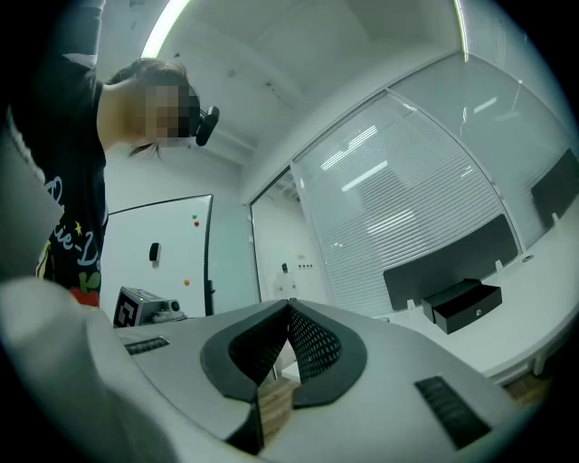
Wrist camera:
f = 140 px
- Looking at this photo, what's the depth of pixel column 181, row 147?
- 5.8 ft
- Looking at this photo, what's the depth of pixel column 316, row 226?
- 3.6 ft
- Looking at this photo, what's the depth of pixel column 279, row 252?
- 6.7 ft
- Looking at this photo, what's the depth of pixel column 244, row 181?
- 7.2 ft
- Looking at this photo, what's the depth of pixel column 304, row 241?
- 7.9 ft
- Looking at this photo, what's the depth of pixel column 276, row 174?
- 5.2 ft
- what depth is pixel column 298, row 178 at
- 4.4 ft
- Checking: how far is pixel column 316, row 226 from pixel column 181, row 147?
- 8.5 ft
